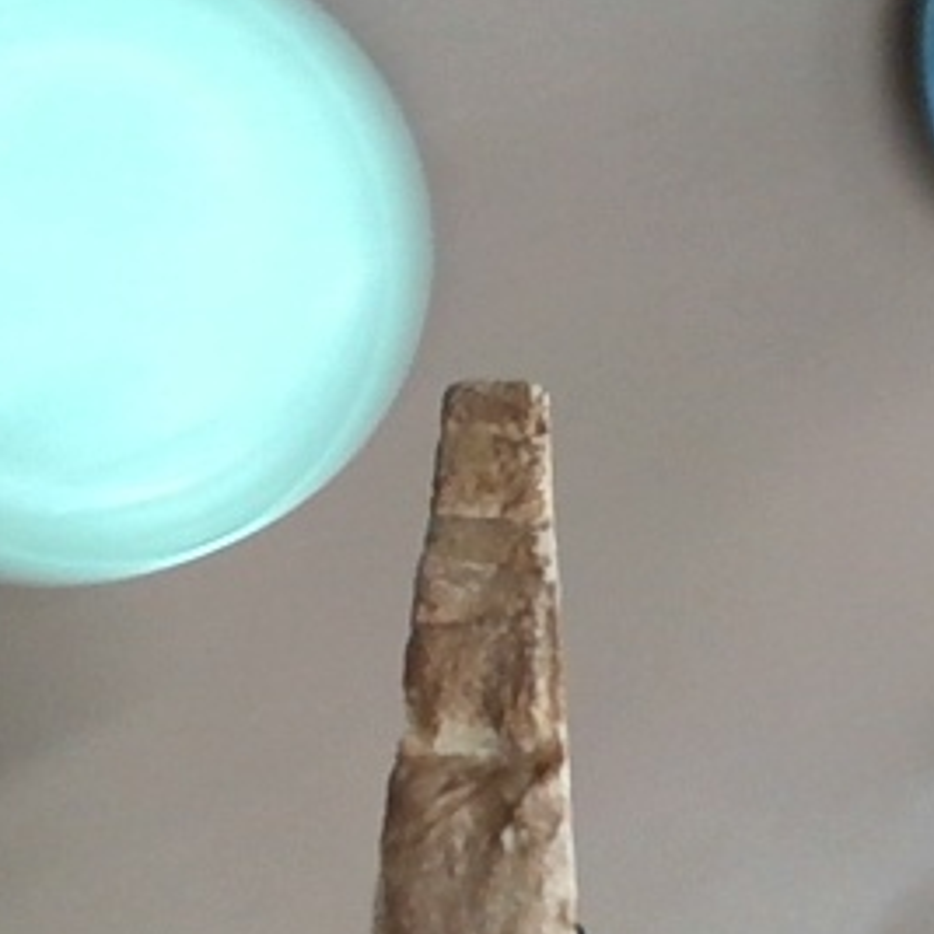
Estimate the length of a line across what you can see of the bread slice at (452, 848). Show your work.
Physical size ≈ 1.9 cm
Endpoints: (383, 848), (571, 848)
Size in the image = 571 − 383 = 188 px
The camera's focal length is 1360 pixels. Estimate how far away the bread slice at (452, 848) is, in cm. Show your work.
Distance from the camera = focal length × physical size ÷ size in the image = 1360 × 1.9 ÷ 188 = 13.7 cm
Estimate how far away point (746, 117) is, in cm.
54.0
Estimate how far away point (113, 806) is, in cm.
50.0
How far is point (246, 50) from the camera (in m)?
0.425
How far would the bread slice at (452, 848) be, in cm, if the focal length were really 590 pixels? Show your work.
Distance from the camera = focal length × physical size ÷ size in the image = 590 × 1.9 ÷ 188 = 6.0 cm
